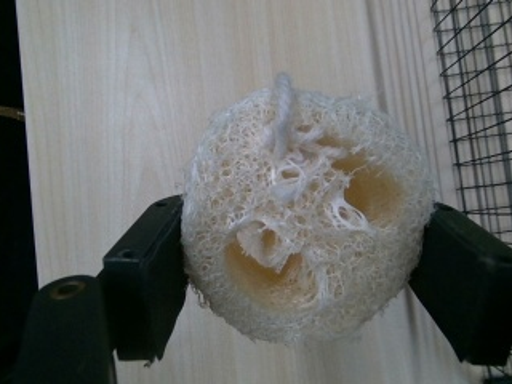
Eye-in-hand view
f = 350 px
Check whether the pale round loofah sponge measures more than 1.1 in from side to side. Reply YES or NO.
YES

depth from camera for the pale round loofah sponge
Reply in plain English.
About 3 in.

